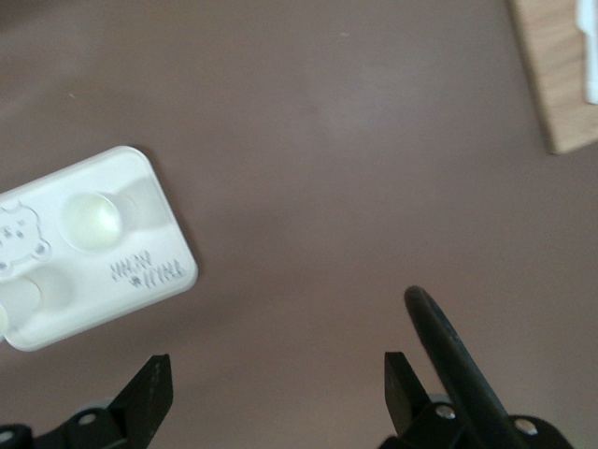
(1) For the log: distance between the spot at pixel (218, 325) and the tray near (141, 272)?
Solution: 0.140m
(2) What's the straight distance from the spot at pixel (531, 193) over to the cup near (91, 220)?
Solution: 0.652m
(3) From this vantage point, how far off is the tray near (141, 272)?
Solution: 0.536m
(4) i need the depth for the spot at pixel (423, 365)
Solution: 0.581m
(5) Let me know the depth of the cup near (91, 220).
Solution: 0.521m
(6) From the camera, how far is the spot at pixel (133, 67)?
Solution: 0.491m
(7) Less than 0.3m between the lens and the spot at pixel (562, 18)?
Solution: no
